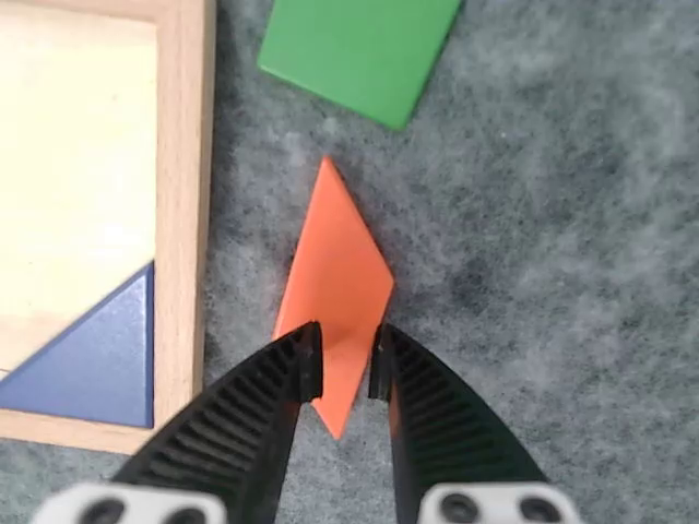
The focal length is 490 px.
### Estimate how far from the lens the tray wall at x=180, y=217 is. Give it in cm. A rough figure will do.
12

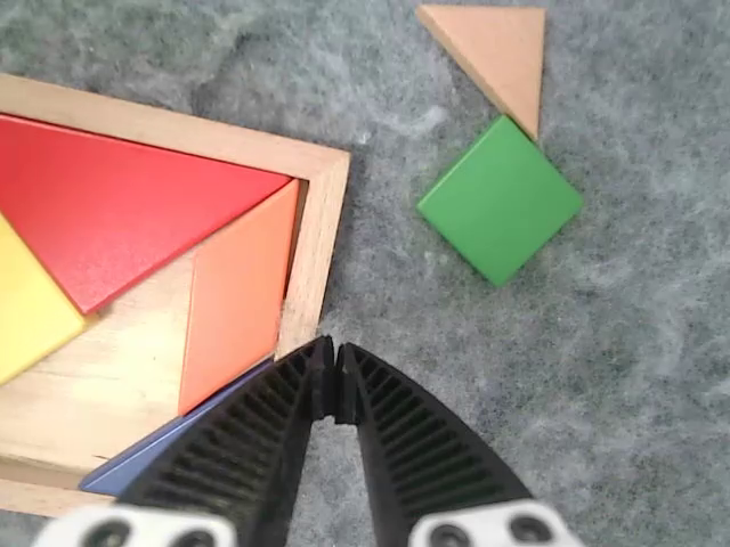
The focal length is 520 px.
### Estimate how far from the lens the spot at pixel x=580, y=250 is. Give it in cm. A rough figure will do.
16

